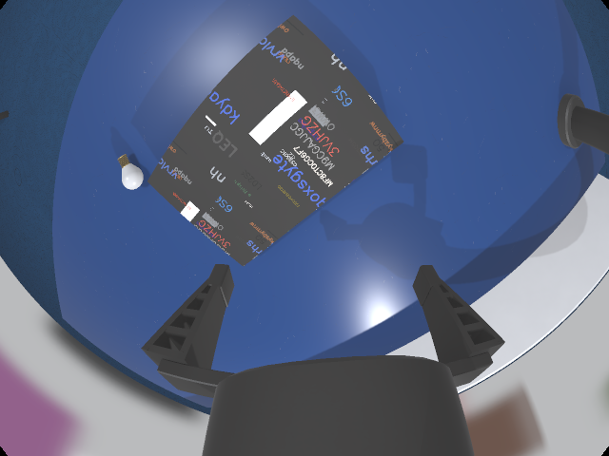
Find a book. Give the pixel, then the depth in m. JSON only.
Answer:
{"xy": [272, 143], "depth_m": 0.196}

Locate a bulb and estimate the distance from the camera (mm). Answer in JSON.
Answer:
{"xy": [130, 173], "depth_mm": 219}

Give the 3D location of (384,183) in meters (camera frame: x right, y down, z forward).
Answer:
(0.090, -0.050, 0.249)

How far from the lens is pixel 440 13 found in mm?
142

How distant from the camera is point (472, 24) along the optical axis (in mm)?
140

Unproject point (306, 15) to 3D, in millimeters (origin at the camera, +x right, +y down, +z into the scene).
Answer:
(2, -206, 159)

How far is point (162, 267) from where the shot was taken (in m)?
0.323

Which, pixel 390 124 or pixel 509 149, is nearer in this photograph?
pixel 390 124

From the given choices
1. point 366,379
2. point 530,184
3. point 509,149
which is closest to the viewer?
point 366,379

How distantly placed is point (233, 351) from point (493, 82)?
0.644m

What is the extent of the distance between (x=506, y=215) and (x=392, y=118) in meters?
0.242

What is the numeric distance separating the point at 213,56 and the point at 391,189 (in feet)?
0.798

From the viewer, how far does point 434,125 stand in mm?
211

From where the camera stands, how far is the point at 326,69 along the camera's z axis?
16.1 centimetres

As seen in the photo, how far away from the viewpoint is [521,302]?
30.7 centimetres

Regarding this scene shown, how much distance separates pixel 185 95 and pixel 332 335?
0.433 m

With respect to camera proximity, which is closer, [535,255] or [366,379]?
[366,379]

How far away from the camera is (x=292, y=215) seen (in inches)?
9.11

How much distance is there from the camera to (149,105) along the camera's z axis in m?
0.201
